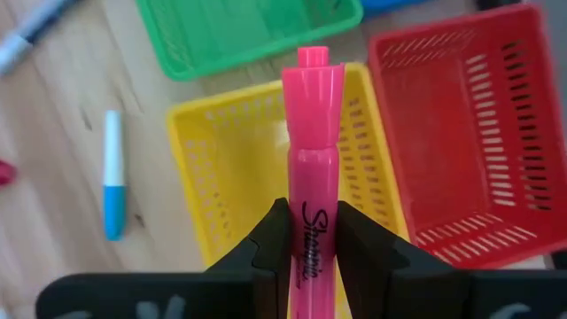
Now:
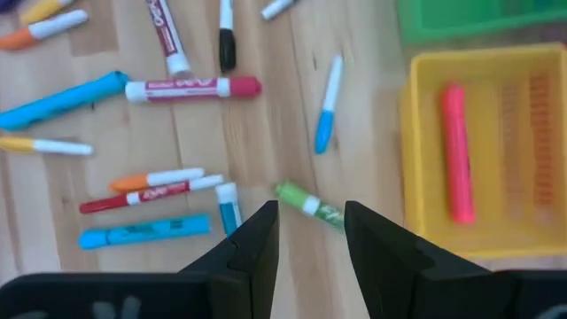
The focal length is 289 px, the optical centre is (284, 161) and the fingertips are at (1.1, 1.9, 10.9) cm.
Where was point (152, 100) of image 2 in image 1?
out of view
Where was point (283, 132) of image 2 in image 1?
[63, 220]
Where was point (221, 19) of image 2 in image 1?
out of view
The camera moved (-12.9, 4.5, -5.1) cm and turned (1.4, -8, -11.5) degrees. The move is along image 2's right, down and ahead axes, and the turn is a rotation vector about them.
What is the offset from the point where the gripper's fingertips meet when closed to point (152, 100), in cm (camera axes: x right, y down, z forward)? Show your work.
In image 1: out of view, so can't triangulate
Depth ≈ 26.0 cm
Right of the camera = (x − centre x) × depth / focal length = (152 − 284) × 26.0 / 289 = -11.9 cm
Down from the camera = (y − centre y) × depth / focal length = (100 − 161) × 26.0 / 289 = -5.5 cm
Offset = (right, down, depth) − fingertips = (-11.9, -5.5, 26.0) − (1.1, 1.9, 10.9) = (-13.0, -7.4, 15.1) cm
Between the fingers? no
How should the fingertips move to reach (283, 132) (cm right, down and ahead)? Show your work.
In image 1: (63, 220)
Lens distortion: small
Corrected for the turn = (63, 220) rotated by (-1.4, 8, 11.5) degrees = (113, 184)
Disparity in x = 113 − 283 = -170 px
Pixels from centre = 113 − 284 = -171 px
Depth = (focal length × move right − pixels from centre × move ahead) / disparity = (289 × (-12.9) − (-171) × (-5.1)) / (-170) = (-3728.1 − 872.1) / (-170) = -4600.2 / (-170) = 27.1 cm
Right of the camera = (x − centre x) × depth / focal length = (283 − 284) × 27.1 / 289 = -0.1 cm
Down from the camera = (y − centre y) × depth / focal length = (132 − 161) × 27.1 / 289 = -2.7 cm
Offset = (right, down, depth) − fingertips = (-0.1, -2.7, 27.1) − (1.1, 1.9, 10.9) = (-1.2, -4.6, 16.2) cm
Between the fingers? no
